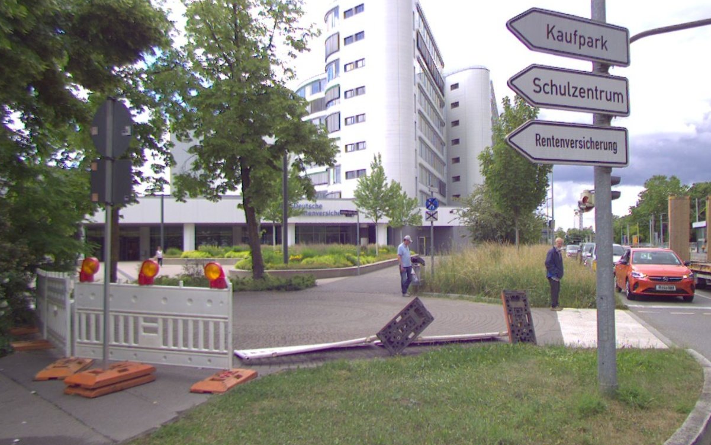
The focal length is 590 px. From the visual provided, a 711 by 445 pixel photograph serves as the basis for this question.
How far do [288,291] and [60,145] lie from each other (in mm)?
8364

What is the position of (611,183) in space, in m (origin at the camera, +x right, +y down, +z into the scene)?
(4.97, -0.73, 11.25)

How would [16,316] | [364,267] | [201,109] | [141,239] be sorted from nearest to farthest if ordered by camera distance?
[16,316]
[201,109]
[364,267]
[141,239]

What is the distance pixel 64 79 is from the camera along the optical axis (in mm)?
9453

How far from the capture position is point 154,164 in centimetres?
2111

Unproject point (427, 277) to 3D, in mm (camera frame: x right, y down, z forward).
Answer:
(2289, 1659, 18364)

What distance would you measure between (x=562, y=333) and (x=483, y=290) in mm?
6852

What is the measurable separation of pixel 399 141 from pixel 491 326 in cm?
5955

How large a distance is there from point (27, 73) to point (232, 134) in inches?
436

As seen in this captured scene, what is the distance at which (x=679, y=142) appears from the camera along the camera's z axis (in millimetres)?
5187

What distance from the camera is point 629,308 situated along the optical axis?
13.0 meters

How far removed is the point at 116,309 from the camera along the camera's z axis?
7.23 m

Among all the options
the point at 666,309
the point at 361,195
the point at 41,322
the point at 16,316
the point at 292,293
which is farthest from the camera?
the point at 361,195

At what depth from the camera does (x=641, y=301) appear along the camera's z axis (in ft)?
49.0

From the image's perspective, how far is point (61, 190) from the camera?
1993 centimetres

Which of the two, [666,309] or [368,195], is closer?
[666,309]

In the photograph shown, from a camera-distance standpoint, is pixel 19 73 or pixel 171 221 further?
pixel 171 221

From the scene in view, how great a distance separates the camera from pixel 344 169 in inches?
2909

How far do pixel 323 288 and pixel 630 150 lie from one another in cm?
1491

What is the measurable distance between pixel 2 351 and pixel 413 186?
207ft

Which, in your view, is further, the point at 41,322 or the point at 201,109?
the point at 201,109

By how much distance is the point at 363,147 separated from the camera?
71596 millimetres

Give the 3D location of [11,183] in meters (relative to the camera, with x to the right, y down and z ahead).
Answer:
(-7.40, -0.80, 12.98)
